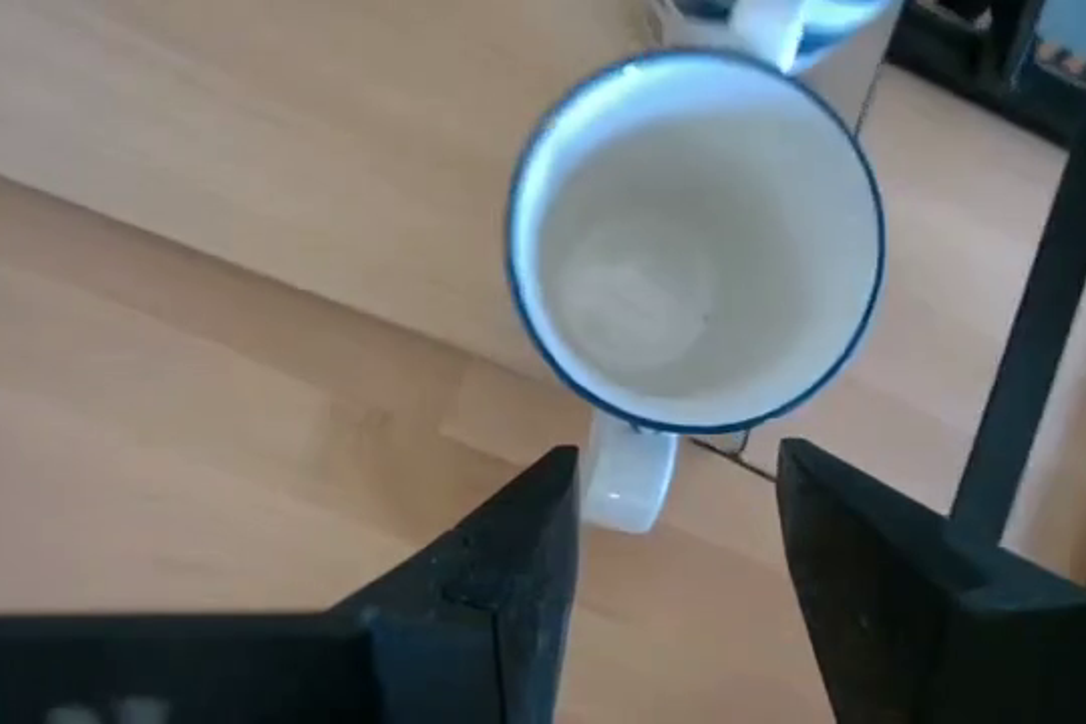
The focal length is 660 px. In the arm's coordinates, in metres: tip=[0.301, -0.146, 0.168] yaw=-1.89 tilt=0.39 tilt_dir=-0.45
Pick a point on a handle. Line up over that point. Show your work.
Handle: at (630, 479)
Spot straight below the gripper: (655, 448)
Offset right in the image ≈ -0.005 m
Offset up in the image ≈ -0.007 m
Image right, in the arm's axes = (cos(yaw), sin(yaw)) = (cos(-1.89), sin(-1.89)) = (-0.314, -0.949)
Image up, in the arm's axes = (-sin(yaw), cos(yaw)) = (0.949, -0.314)
Move = offset right × image right + offset up × image up = -0.005 × (-0.314, -0.949) + (-0.007) × (0.949, -0.314) = (-0.005, 0.007) m
New position = tip + move = (0.301, -0.146) + (-0.005, 0.007) = (0.296, -0.139) m
Distance to move = √((-0.005)² + 0.007²) = 0.009 m
Lined up already (within 0.02 m)? 0.009 < 0.02, so yes
